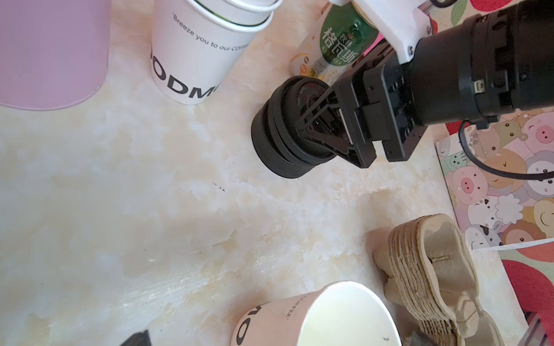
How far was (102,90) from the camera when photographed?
236mm

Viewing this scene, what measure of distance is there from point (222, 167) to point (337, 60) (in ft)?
0.618

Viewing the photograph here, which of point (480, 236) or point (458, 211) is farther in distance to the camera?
point (458, 211)

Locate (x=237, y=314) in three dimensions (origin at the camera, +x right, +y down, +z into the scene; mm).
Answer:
(-35, 118, 228)

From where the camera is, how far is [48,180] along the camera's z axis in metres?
0.192

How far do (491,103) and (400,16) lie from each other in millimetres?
78

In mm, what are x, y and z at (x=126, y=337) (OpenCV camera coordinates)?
(-107, 109, 182)

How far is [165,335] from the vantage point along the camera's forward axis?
0.640 feet

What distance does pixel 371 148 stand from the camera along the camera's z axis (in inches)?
8.20

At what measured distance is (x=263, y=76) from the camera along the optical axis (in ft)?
1.156

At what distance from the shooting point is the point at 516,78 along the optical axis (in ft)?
0.472

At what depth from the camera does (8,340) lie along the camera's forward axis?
153 mm

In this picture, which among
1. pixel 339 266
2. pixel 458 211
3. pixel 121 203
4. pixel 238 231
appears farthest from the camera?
pixel 458 211

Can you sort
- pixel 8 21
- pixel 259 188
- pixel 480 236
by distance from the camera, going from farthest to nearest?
pixel 480 236
pixel 259 188
pixel 8 21

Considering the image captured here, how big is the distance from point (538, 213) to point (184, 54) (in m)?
0.540

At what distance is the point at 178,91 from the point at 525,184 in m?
0.532

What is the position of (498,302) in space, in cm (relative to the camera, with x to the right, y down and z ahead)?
(41.6, 23.0, 48.3)

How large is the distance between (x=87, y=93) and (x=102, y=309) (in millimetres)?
158

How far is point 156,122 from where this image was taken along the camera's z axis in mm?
252

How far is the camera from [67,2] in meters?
0.152

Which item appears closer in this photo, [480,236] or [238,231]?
[238,231]

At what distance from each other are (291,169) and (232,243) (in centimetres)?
10.0
